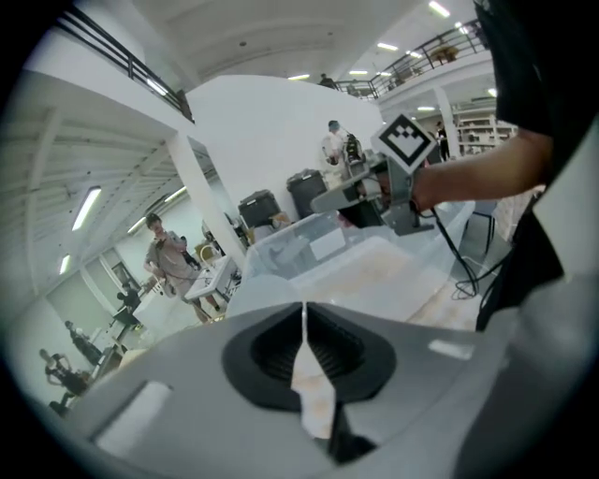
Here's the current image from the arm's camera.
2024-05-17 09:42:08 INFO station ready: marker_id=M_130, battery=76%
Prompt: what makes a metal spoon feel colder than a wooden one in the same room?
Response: metal conducts heat away from your hand faster than wood does.

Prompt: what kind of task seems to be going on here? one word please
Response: manipulation

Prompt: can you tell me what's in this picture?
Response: a fisheye view past a gripper's dark fingers shows a clear plastic bin, someone's arm with a device carrying a black and white marker, and people around a big white room.

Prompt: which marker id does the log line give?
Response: the marker id in the log is M_130.

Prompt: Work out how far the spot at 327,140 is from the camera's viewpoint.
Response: The camera is 266.9 centimetres from the spot at 327,140.

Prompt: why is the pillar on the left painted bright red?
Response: it's not red, it's white

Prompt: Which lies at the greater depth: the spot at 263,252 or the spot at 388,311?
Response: The more distant is the spot at 263,252.

